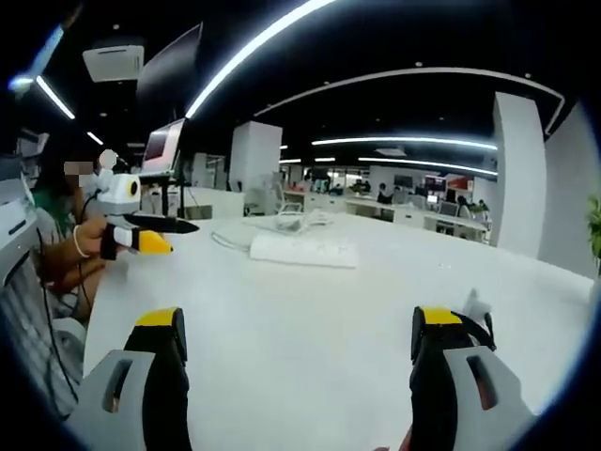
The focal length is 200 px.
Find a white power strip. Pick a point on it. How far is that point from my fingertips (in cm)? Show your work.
Where the fingertips would meet: pixel (315, 305), depth ≈ 12.8 cm
White power strip: pixel (295, 249), depth ≈ 36.7 cm
Ahead = object depth − fingertip depth = 36.7 − 12.8 = 23.9 cm
Right of the fingertips ≈ -1.9 cm
Down from the fingertips ≈ -0.9 cm
Straight-line distance = √(ahead² + right² + down²) = √(23.9² + (-1.9)² + (-0.9)²) = 24.0 cm
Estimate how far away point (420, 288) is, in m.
0.276
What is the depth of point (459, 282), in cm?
28.6
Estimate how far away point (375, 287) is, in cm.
28.9
